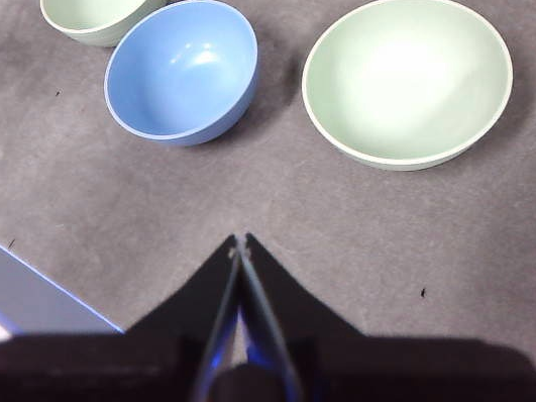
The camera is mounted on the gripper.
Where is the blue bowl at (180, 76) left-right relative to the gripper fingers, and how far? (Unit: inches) left 2.3 in
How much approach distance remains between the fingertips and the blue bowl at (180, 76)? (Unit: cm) 31.9 cm
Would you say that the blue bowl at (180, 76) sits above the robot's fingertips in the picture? yes
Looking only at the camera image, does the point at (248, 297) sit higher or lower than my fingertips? lower
